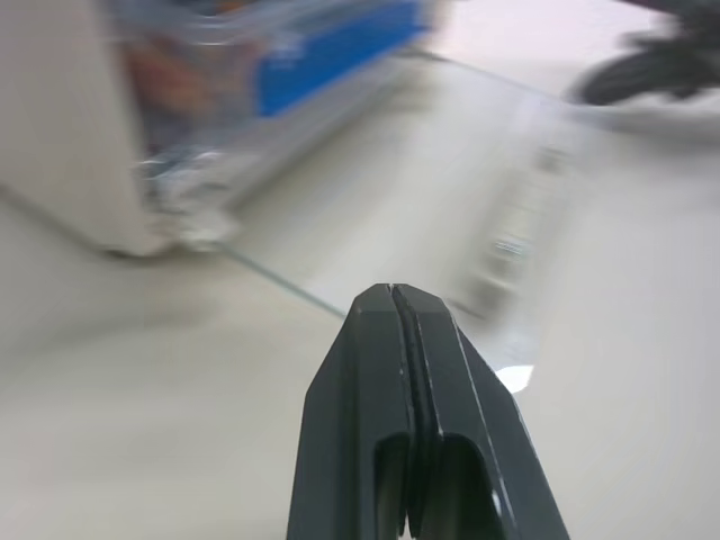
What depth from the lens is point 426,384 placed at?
0.205ft

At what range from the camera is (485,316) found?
18.8 centimetres

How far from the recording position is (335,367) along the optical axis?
2.72 inches

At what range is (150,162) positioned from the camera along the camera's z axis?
0.530 ft

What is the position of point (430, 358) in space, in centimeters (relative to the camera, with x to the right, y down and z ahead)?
(1.0, 1.3, 6.6)

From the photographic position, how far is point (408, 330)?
7.3cm

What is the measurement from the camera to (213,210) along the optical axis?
0.185m

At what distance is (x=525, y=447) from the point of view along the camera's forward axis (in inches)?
2.30

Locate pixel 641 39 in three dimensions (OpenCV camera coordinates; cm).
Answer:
(20.7, -17.1, 32.2)

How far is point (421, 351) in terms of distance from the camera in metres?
0.067

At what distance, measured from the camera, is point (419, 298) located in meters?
0.082
